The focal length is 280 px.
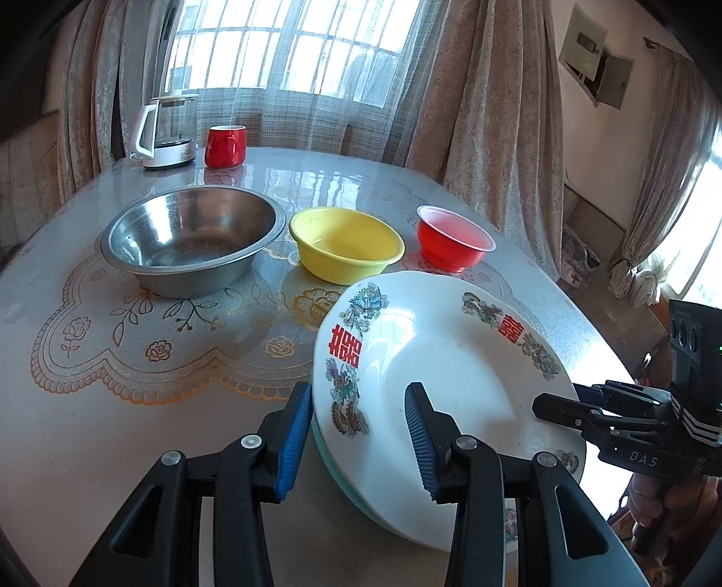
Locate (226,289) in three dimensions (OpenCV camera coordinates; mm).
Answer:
(-117, -23, 225)

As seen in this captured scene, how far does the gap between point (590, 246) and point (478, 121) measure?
1.61m

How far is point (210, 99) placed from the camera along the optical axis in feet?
2.13

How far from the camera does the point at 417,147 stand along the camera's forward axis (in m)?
0.91

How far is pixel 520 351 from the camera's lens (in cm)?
20.1

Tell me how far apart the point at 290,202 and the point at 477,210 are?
2.629 ft

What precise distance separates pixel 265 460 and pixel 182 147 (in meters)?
0.63

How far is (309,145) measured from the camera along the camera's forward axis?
87.5 centimetres

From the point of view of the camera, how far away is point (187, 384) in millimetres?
153

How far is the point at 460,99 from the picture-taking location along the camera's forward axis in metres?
0.76

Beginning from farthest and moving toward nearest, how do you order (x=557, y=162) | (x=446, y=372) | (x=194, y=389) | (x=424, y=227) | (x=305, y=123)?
(x=557, y=162), (x=305, y=123), (x=424, y=227), (x=446, y=372), (x=194, y=389)

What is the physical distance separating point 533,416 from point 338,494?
0.15m

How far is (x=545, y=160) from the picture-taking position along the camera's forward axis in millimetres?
935

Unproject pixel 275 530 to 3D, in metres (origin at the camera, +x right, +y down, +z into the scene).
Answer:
(-0.043, 0.112, 0.107)

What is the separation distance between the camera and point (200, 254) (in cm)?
24.9

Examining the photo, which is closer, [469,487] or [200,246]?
[469,487]

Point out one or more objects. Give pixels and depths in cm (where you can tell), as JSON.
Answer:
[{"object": "steel bowl", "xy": [189, 239], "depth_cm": 25.3}, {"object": "red mug", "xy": [225, 147], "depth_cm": 42.7}, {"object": "glass kettle", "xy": [165, 131]}, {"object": "white plate", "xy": [451, 361], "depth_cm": 19.9}, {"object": "red bowl", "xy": [453, 239]}, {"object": "yellow bowl", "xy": [344, 246], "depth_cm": 31.5}]

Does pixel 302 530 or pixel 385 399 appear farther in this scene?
pixel 385 399
